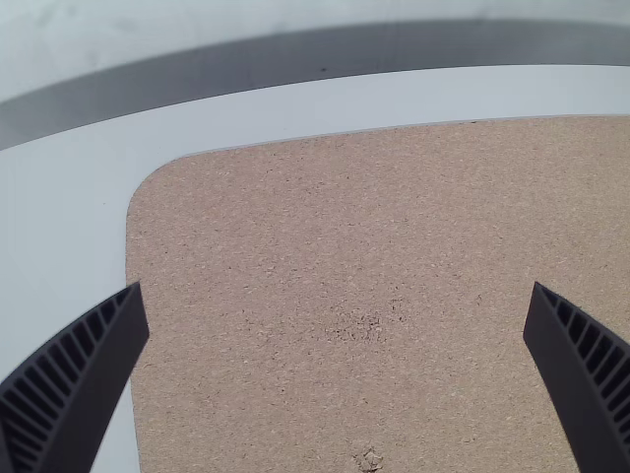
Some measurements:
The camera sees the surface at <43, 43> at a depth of 54.3 cm.
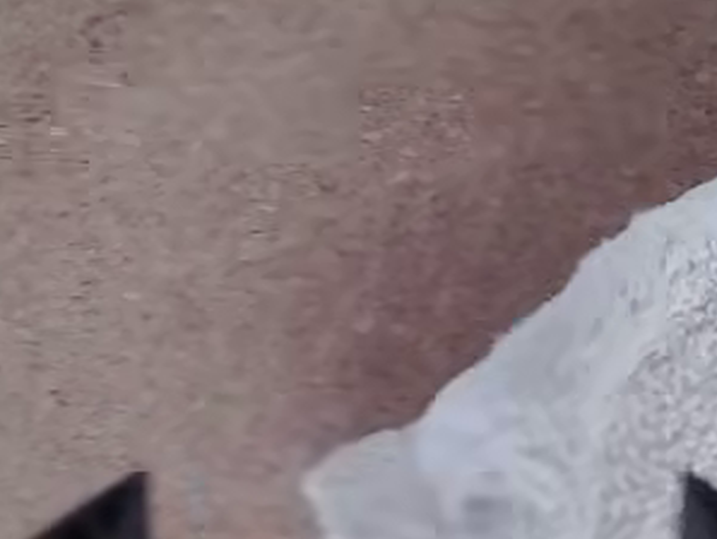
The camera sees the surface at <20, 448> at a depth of 18.4 cm.
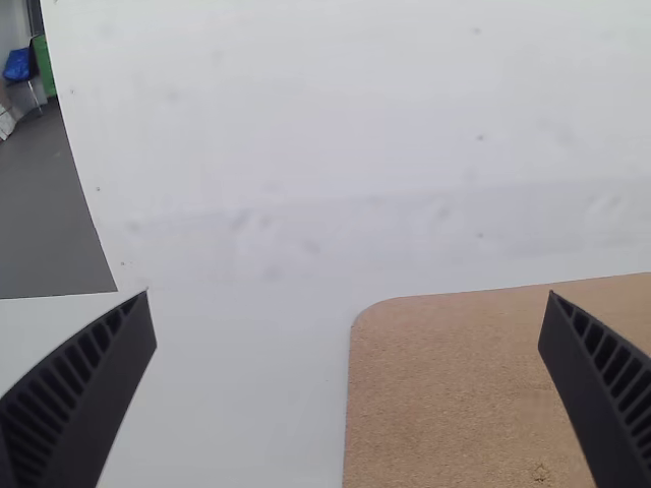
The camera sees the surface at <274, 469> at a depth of 33.2 cm.
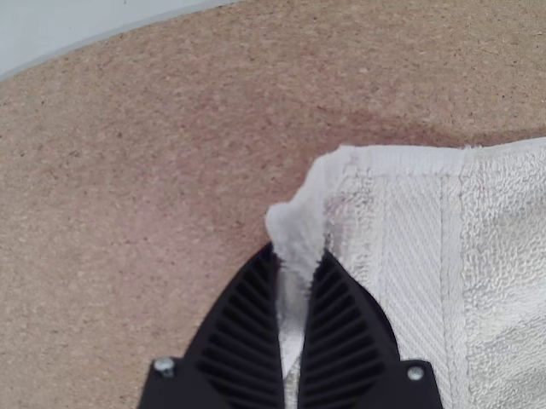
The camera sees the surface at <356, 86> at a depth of 12.2 cm.
